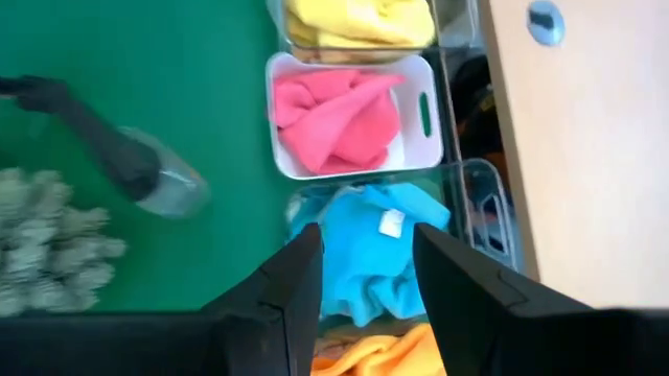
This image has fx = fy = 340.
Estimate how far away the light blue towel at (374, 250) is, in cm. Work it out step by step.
True size: about 13.0 cm
Endpoints: (363, 185), (385, 309)
Size in pixels = sqrt((385 - 363)^2 + (309 - 185)^2) = 126 px
Distance from the camera = focal length * true size / size in pixels = 340 * 13.0 / 126 = 35.1 cm
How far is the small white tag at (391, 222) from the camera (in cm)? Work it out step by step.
True size: about 2.6 cm
Endpoints: (389, 235), (394, 209)
Size in pixels = sqrt((394 - 389)^2 + (235 - 209)^2) = 26 px
Distance from the camera = focal length * true size / size in pixels = 340 * 2.6 / 26 = 34.0 cm
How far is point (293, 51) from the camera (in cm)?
38.0
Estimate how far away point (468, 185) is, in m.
0.45
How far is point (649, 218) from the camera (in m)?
0.58
